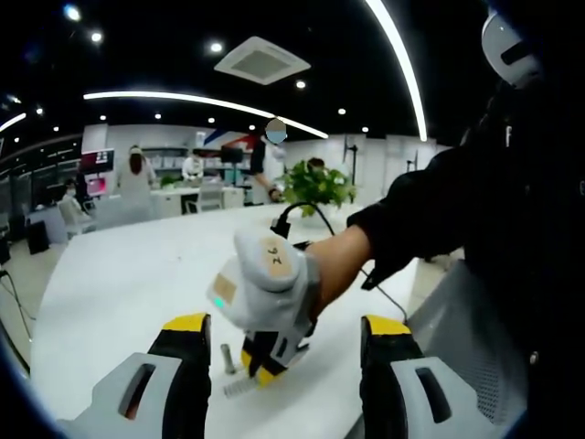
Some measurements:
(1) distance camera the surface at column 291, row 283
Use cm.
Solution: Approximately 10.9 cm.
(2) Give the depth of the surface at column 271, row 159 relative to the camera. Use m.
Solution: Approximately 1.646 m.
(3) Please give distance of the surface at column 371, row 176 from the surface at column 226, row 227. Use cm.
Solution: Approximately 459.8 cm.
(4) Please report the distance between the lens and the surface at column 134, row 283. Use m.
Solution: Approximately 0.352 m.
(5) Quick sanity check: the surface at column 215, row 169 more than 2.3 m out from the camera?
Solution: Yes.
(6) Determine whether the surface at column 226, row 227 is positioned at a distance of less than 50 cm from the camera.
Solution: No.
